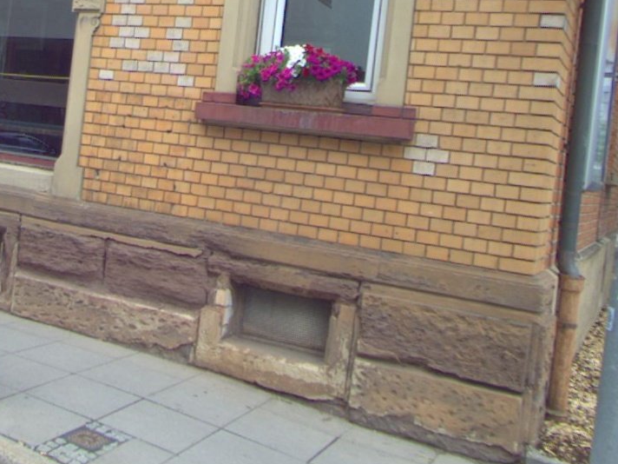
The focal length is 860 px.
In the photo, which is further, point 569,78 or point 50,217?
point 50,217

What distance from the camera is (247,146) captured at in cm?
565

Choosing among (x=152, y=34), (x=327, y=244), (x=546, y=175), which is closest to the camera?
(x=546, y=175)

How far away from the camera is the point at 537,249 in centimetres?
510

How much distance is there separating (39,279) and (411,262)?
271cm

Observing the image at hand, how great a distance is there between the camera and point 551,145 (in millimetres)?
5079

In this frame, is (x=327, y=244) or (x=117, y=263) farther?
(x=117, y=263)

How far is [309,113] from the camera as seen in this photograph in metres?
5.40

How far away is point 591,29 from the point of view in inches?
220

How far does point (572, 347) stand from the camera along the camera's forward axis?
572cm

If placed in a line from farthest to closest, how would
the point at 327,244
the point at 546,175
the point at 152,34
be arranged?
the point at 152,34 → the point at 327,244 → the point at 546,175

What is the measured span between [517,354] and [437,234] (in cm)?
75

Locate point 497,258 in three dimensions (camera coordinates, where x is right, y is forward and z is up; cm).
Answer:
(103, 515, -13)

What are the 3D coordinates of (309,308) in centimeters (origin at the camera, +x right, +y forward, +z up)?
(-1, 571, -47)

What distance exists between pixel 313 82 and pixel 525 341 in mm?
1852

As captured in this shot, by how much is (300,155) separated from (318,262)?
2.16ft

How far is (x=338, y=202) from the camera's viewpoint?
18.0 feet

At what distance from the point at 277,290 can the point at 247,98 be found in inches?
47.4

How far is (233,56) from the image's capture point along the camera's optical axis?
5643 mm

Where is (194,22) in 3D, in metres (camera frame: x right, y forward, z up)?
(-0.77, 5.74, 1.37)

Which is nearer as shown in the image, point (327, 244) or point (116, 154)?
point (327, 244)

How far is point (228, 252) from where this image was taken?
566 centimetres

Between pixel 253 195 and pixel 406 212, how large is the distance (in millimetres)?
988
